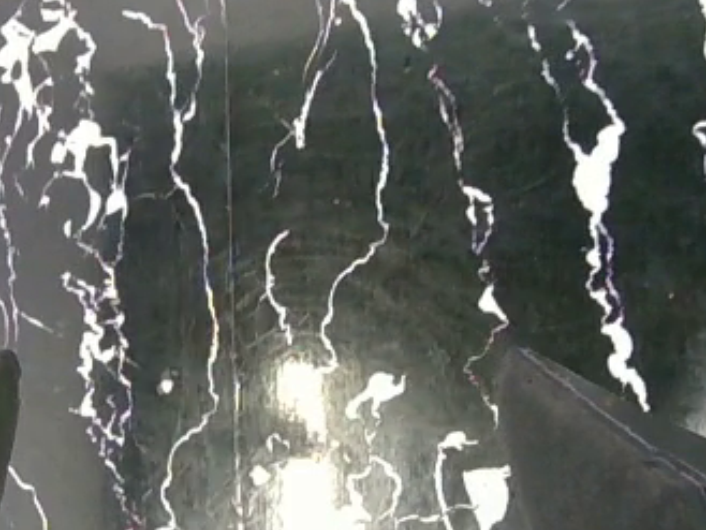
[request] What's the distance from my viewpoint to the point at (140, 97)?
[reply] 31.9 cm.
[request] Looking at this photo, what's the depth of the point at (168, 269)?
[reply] 31.4 cm.
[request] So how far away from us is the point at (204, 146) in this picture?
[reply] 31.1 cm.
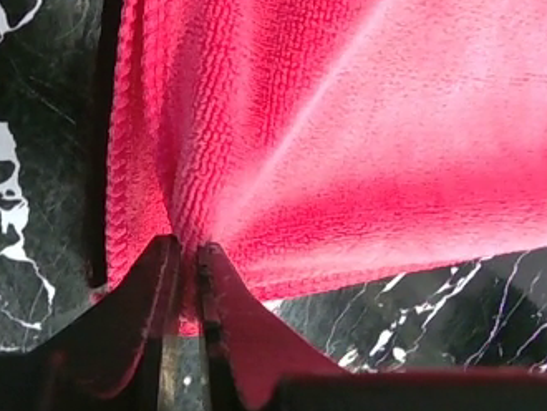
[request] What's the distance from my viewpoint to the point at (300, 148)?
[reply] 17.5 cm.
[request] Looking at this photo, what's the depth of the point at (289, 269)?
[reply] 19.0 cm.
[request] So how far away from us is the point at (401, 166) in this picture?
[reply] 20.3 cm.
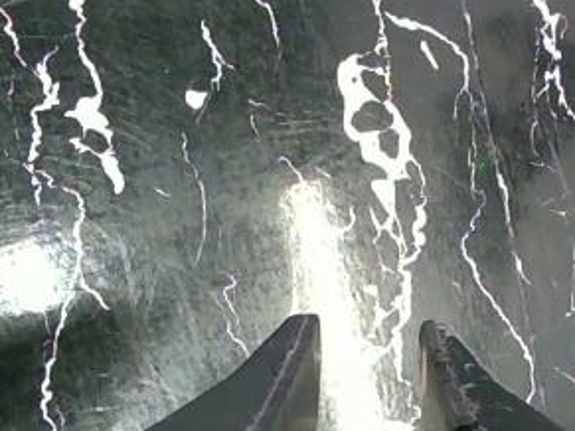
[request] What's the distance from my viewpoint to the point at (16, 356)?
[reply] 20.2 cm.
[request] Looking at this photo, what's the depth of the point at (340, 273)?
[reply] 24.9 cm.
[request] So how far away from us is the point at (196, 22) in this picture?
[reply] 23.2 cm.
